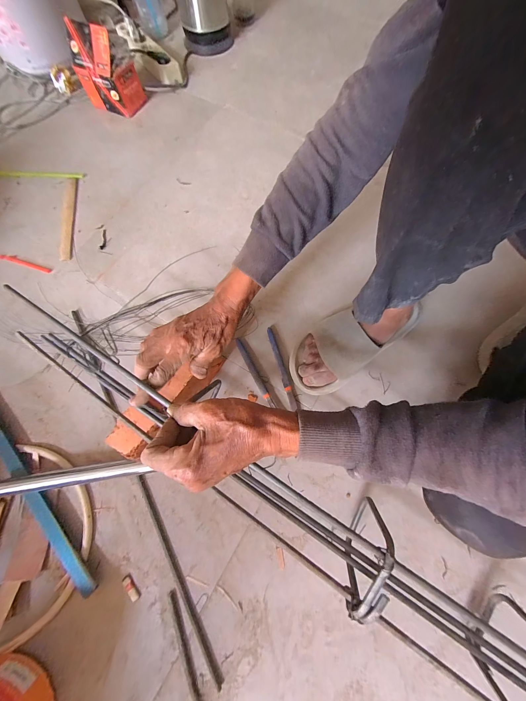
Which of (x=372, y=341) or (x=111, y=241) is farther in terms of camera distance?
(x=111, y=241)

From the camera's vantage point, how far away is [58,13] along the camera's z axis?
0.615 m

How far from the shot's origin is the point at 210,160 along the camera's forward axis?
62.7 centimetres

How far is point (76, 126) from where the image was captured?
67.5cm

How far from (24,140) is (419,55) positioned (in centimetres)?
93.4

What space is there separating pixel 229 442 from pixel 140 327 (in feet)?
1.221

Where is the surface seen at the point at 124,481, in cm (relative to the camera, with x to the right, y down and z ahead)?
(-22.9, 21.6, 40.8)

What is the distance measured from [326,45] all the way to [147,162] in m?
0.883

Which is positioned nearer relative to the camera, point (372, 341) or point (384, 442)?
point (384, 442)

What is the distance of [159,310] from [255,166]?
1.539 feet

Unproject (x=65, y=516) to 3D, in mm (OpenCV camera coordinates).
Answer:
(-307, 258, 383)

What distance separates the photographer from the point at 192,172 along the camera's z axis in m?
0.610

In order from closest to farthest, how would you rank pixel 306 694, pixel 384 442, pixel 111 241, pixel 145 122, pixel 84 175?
pixel 384 442 → pixel 306 694 → pixel 111 241 → pixel 84 175 → pixel 145 122

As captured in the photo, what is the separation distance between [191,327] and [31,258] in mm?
504

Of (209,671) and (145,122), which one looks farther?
(145,122)

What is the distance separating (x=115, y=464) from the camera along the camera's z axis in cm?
38.9

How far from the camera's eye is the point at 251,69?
760 millimetres

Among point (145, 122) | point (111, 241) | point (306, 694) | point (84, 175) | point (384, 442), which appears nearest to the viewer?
point (384, 442)

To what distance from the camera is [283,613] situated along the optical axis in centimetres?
35.2

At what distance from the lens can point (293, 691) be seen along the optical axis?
32.9 centimetres

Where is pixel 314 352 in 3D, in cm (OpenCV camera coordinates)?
(9.0, 0.4, 43.2)

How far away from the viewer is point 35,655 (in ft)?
1.094

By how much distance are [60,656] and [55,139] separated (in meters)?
1.058
